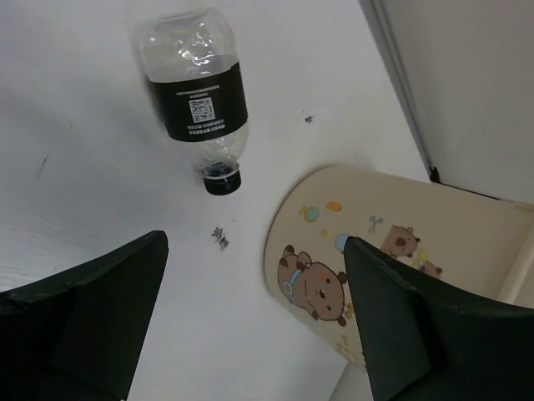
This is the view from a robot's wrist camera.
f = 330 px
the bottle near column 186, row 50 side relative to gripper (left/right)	Left
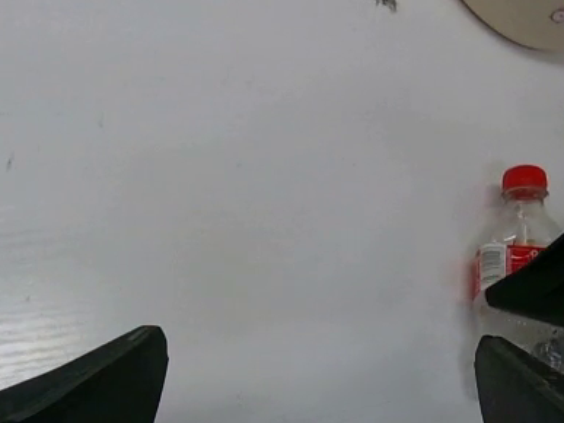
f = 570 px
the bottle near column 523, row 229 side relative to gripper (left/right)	Right
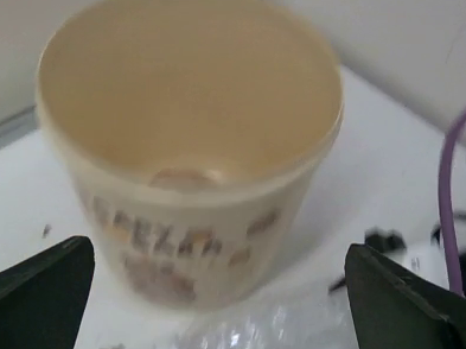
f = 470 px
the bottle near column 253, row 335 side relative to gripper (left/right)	Right
